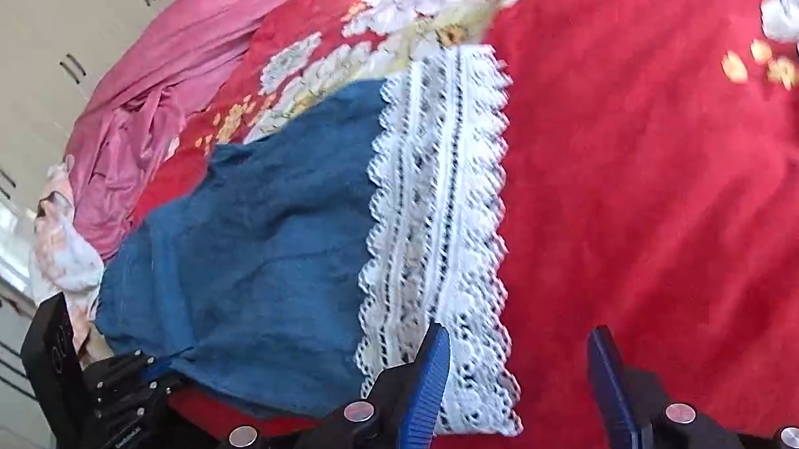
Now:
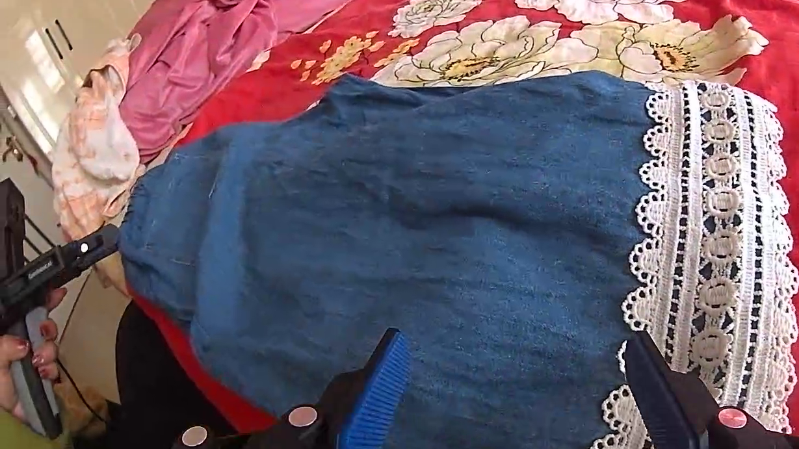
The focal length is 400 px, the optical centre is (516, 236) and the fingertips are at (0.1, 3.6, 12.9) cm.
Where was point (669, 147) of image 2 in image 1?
[396, 117]
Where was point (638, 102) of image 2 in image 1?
[375, 93]
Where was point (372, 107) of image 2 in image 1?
[238, 163]
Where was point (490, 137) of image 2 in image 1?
[290, 159]
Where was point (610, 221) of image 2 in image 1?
[354, 187]
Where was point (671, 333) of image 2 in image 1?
[392, 248]
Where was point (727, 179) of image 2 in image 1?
[433, 124]
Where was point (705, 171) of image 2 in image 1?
[420, 124]
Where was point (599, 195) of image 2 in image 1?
[347, 172]
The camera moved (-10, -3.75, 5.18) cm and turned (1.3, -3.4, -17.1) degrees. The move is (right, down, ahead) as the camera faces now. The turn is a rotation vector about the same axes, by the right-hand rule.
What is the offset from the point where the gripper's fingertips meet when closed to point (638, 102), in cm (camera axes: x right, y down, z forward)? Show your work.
Same point in image 1: (375, 93)
Lens distortion: too large to triangulate
Depth by eye: about 17.4 cm
Right of the camera: about 5.7 cm
Down from the camera: about -6.3 cm
Offset = (right, down, depth) - fingertips = (5.7, -6.3, 17.4) - (0.1, 3.6, 12.9) = (5.6, -9.9, 4.5) cm
Would closing now pinch that exact spot? no
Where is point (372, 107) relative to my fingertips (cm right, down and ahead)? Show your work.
Same point in image 1: (238, 163)
Lens distortion: too large to triangulate
Depth by eye: about 25.0 cm
Right of the camera: about -9.8 cm
Down from the camera: about -8.8 cm
Offset = (right, down, depth) - fingertips = (-9.8, -8.8, 25.0) - (0.1, 3.6, 12.9) = (-9.9, -12.4, 12.1) cm
Would closing now pinch that exact spot? no
